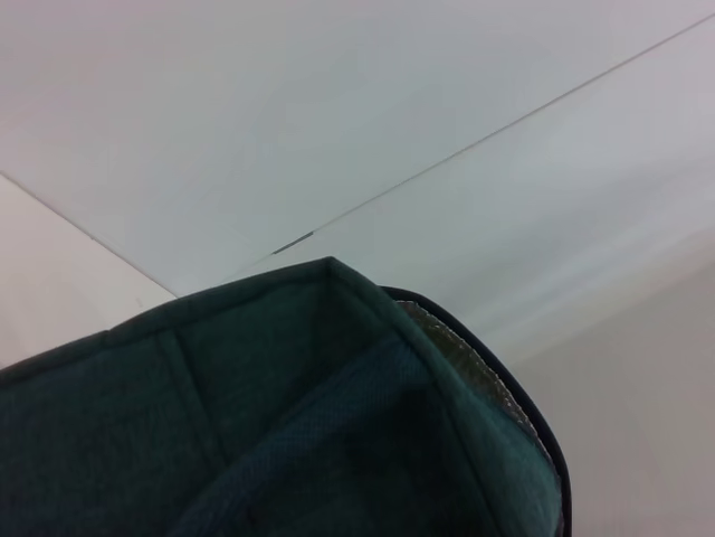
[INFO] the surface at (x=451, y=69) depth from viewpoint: 51.1 cm
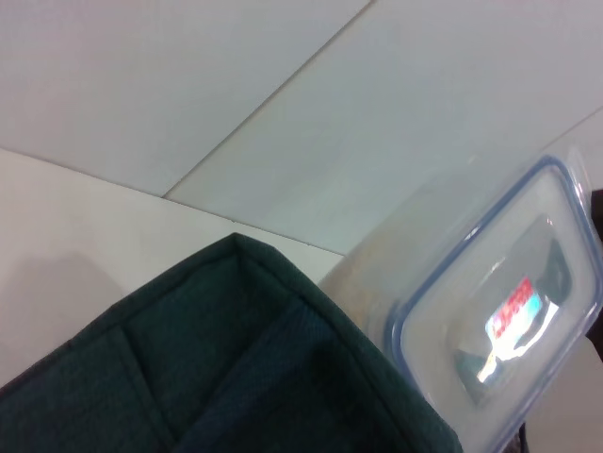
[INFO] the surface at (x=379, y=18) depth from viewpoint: 40.4 cm
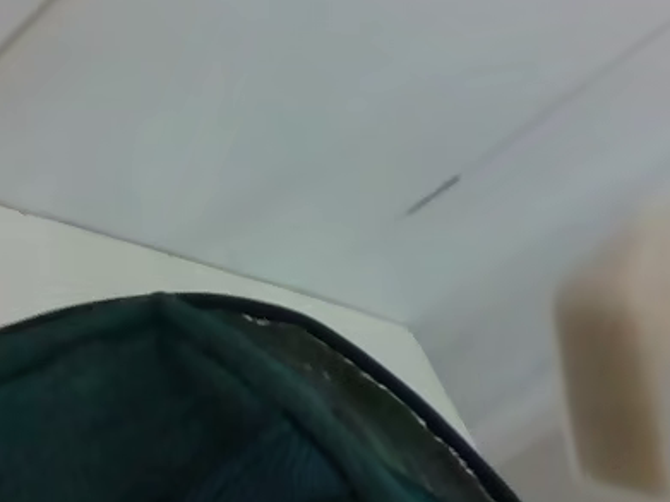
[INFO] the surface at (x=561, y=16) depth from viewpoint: 59.0 cm
